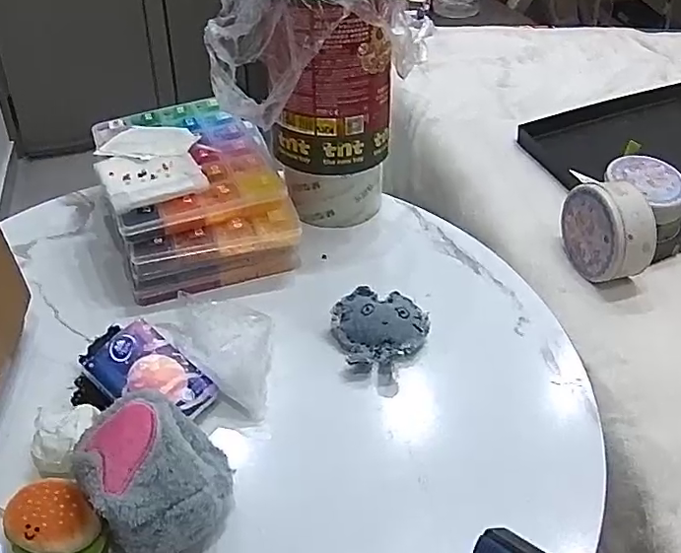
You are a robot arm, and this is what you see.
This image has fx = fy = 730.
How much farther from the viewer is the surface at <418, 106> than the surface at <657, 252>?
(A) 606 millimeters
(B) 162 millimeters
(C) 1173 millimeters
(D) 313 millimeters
D
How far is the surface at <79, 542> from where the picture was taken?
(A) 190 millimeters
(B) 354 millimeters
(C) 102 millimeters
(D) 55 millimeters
B
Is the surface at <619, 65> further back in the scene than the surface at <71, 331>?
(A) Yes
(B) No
A
